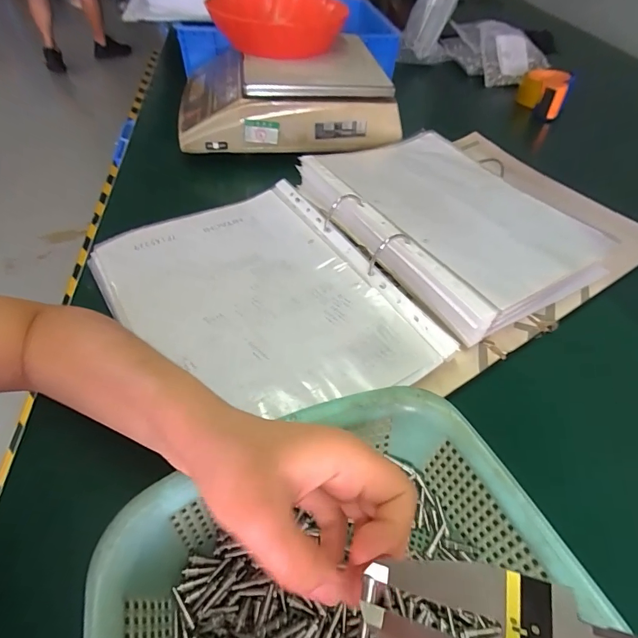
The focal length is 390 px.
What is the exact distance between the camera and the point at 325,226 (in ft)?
1.42

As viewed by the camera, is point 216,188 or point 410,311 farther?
point 216,188

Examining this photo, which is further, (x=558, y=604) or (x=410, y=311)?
(x=410, y=311)

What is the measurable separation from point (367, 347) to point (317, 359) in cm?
4.6

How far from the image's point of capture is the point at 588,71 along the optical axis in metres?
0.85

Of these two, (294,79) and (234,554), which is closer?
(234,554)

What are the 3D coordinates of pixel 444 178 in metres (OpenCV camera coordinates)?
(0.165, -0.185, 0.508)

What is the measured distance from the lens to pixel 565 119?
968 mm

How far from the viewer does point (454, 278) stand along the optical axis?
0.37m

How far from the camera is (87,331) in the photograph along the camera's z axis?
0.27 metres

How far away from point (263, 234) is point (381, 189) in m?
0.16

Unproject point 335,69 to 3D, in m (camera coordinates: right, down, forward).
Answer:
(0.023, -0.351, 0.543)

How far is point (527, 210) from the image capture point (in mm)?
463

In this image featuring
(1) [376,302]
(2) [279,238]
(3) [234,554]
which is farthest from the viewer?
(2) [279,238]

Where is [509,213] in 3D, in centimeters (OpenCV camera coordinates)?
(22.5, -12.5, 45.5)

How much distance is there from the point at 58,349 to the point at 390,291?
273mm

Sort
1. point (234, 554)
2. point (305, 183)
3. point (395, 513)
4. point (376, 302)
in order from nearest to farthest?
point (395, 513) → point (234, 554) → point (376, 302) → point (305, 183)

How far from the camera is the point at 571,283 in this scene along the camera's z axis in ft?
1.33

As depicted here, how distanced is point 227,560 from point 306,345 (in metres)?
0.17

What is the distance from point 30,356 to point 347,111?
46.8 cm

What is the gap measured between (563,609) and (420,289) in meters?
0.30

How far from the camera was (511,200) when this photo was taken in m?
0.47

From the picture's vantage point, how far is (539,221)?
0.45 meters
